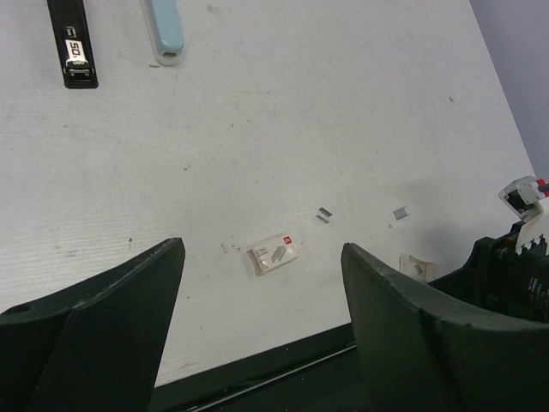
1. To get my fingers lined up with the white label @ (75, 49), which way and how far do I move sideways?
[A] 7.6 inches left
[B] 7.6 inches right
[A]
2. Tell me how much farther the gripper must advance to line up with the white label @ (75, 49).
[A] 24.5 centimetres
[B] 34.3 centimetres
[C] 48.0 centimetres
[A]
